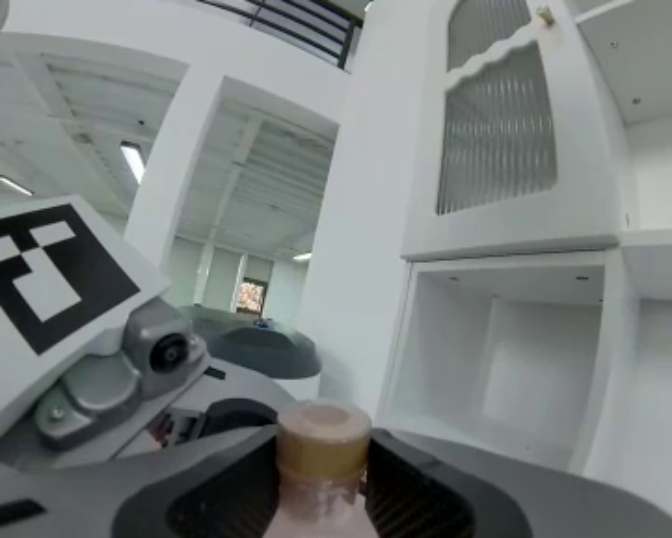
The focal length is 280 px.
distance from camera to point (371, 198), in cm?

Close to 117.4 centimeters.

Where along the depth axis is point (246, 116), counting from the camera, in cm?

The depth is 210.9 centimeters.

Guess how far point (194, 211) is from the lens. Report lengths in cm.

I'd estimate 409.2 centimeters.

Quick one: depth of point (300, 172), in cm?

Depth: 305.6 centimeters.

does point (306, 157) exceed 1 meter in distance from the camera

yes

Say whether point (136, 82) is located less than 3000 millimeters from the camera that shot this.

yes

